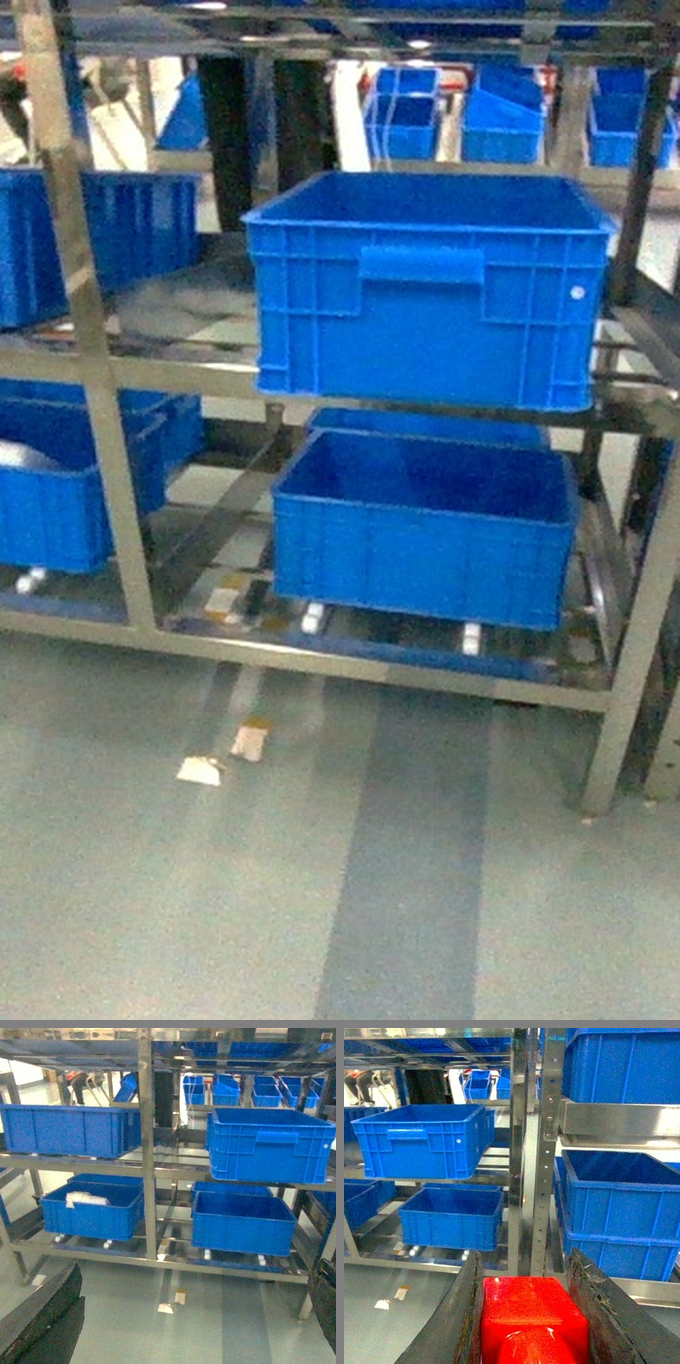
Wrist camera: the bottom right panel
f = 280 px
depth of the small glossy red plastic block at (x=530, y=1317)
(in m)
I'd estimate 0.076m.

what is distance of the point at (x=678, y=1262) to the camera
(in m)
It's about 1.055m away.

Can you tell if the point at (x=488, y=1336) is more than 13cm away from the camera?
no

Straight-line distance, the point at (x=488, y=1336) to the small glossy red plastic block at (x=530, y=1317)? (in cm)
Looks like 1.3cm.

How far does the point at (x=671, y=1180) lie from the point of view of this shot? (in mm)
Maybe 951mm.

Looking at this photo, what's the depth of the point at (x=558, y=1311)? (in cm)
Looks like 8.0cm.

